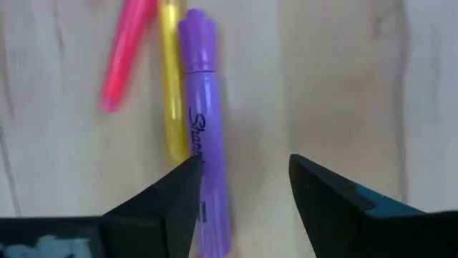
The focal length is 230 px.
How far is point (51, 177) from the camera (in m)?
0.141
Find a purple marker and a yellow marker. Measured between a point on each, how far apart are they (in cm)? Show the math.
Purple marker: pixel (197, 26), depth ≈ 10.6 cm
Yellow marker: pixel (172, 51), depth ≈ 11.5 cm
Difference in the image plane ≈ 1.6 cm
Depth difference = 11.5 - 10.6 = 0.9 cm
Straight-line distance = √(difference in the image plane² + depth difference²) = √(1.6² + 0.9²) = 1.8 cm
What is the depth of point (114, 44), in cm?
12.2
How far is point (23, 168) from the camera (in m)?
0.143
